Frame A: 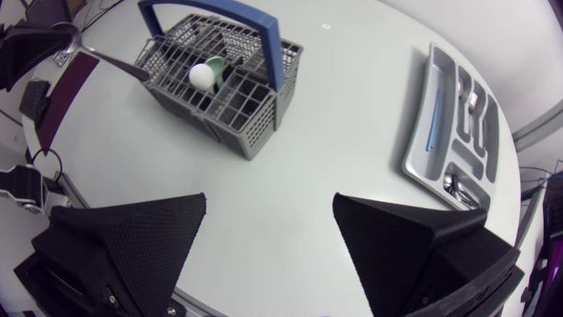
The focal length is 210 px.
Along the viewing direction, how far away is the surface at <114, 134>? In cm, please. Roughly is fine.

33

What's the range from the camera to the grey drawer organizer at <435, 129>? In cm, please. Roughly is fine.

34

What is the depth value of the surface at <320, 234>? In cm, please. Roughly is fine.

30

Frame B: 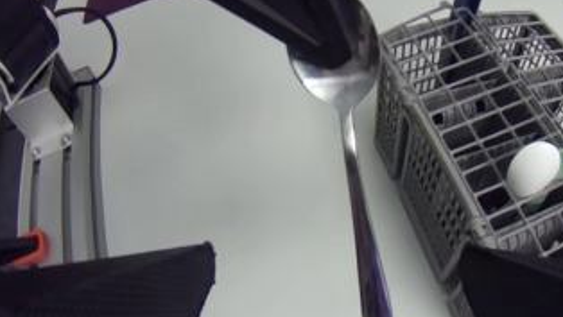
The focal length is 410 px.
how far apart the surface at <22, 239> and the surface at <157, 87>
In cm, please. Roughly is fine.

23

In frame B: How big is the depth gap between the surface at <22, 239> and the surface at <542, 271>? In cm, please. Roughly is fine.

22

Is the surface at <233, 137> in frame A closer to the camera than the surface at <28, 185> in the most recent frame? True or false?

true

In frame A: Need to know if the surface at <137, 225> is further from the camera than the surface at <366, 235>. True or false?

false

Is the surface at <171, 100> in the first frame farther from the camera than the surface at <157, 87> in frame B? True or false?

false

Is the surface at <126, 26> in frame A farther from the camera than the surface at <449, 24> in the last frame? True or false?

true

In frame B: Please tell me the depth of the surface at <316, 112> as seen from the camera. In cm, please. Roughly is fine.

40

